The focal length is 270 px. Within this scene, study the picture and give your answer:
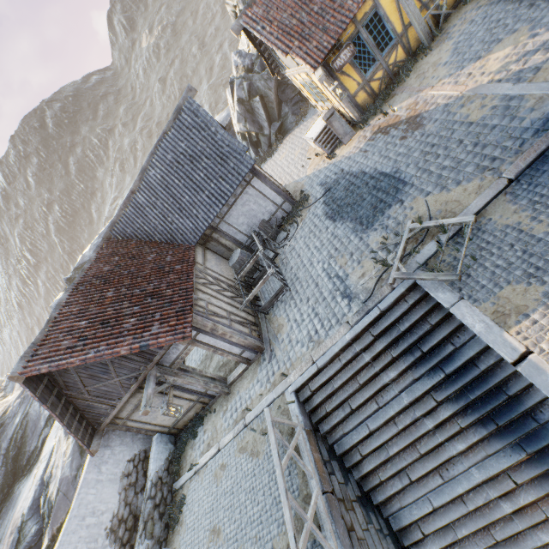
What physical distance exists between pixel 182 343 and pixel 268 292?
14.2 ft

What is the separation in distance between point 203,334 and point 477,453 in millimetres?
7245

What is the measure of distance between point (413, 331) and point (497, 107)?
19.5 feet

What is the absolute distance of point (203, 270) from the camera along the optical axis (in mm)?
10758

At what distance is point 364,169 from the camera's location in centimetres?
991

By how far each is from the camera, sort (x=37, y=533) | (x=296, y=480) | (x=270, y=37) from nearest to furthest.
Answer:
(x=296, y=480) < (x=270, y=37) < (x=37, y=533)

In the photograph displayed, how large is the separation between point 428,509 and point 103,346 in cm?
865

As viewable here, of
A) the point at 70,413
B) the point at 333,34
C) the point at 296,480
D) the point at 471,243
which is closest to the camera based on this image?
the point at 471,243

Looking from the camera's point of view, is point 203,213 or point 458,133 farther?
point 203,213

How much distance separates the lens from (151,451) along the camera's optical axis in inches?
411

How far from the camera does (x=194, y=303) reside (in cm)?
870

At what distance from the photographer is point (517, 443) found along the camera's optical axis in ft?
18.0

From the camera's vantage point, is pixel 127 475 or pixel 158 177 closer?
pixel 127 475

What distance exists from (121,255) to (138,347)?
589 centimetres

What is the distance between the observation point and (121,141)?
240 ft

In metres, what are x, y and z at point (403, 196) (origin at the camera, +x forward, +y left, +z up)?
(7.86, -3.70, 2.25)

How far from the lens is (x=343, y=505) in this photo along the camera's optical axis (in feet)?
19.4

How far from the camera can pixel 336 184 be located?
35.8 ft

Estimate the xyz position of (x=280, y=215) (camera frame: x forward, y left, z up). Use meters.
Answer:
(12.75, -0.30, 2.73)

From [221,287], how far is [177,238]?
3.14 meters

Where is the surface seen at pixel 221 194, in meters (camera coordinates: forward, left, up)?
(10.93, 2.10, 3.19)

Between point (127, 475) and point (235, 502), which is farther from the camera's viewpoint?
point (127, 475)

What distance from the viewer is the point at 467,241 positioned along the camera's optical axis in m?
5.70
